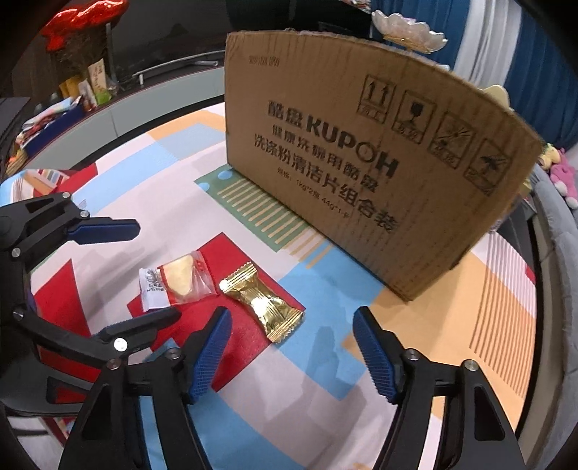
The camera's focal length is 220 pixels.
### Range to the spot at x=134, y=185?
The spot at x=134, y=185 has a depth from the camera of 220 millimetres.

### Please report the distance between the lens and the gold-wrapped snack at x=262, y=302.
The estimated depth of the gold-wrapped snack at x=262, y=302 from the camera is 146 millimetres.

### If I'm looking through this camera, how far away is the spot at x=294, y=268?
In this image, the depth of the spot at x=294, y=268 is roughly 174 millimetres.

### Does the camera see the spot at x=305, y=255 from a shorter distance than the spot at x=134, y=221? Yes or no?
no

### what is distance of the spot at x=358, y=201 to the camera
The spot at x=358, y=201 lies at roughly 140 millimetres from the camera.

